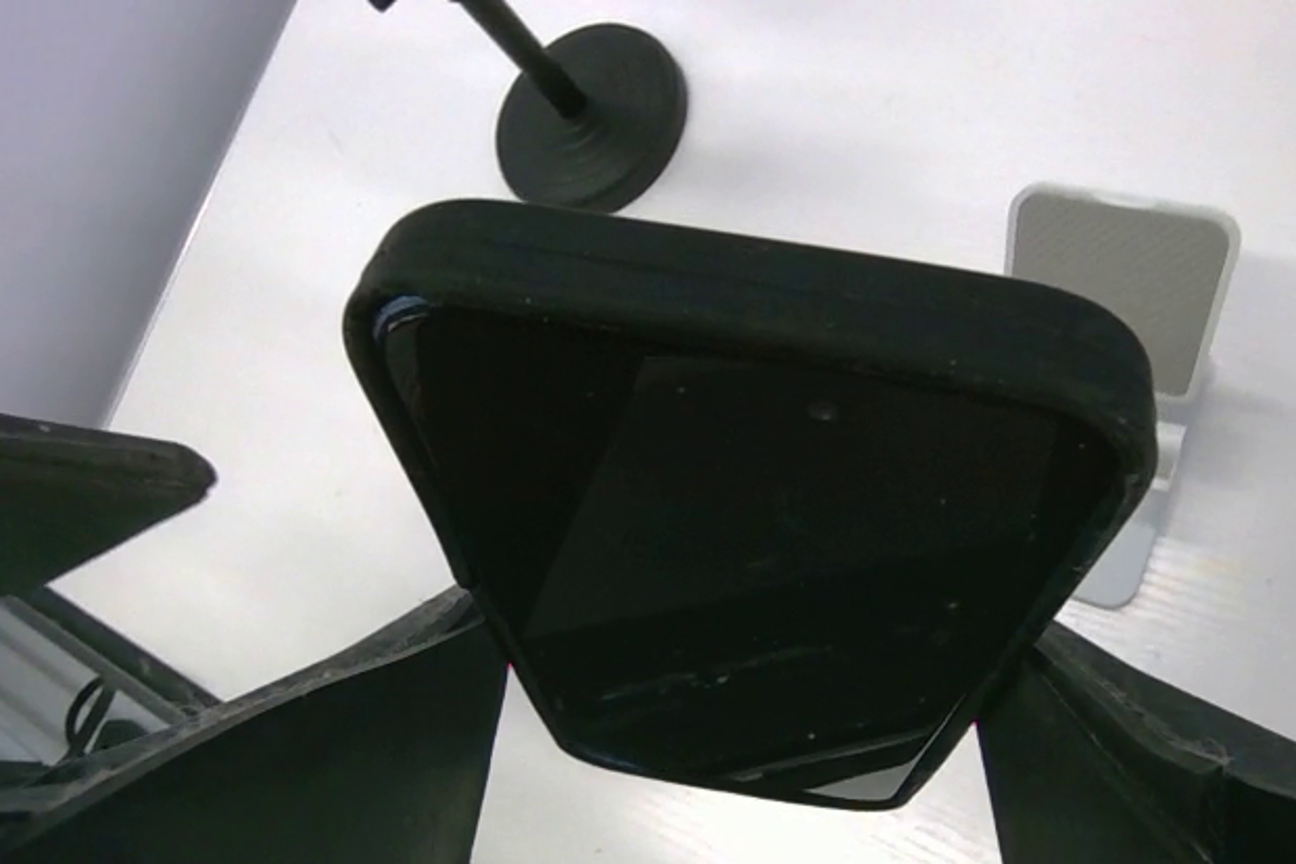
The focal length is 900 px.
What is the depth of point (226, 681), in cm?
51.0
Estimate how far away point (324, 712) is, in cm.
8.9
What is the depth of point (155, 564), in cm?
55.1
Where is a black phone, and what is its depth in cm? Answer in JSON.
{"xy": [777, 458], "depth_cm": 8.5}
